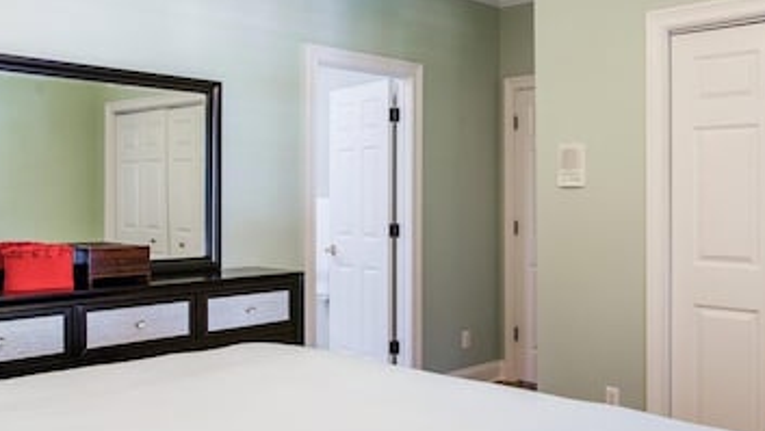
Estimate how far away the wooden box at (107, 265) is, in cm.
300.8
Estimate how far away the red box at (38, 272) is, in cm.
285.0
